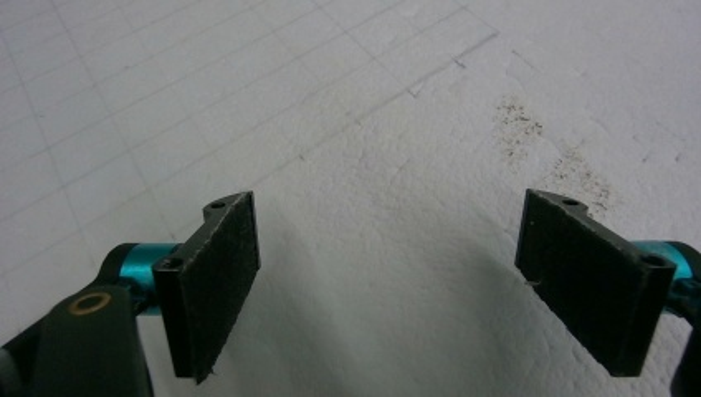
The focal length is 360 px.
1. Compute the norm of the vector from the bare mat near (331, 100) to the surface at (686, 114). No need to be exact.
124 millimetres
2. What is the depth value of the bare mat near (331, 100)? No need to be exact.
133 millimetres
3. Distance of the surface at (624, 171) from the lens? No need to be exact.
115 millimetres
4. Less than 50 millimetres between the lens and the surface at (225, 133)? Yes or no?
no
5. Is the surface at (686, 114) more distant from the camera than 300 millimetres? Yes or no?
no
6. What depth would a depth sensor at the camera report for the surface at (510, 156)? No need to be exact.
119 millimetres
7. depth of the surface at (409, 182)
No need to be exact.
117 millimetres
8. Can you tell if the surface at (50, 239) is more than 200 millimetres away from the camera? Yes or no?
no
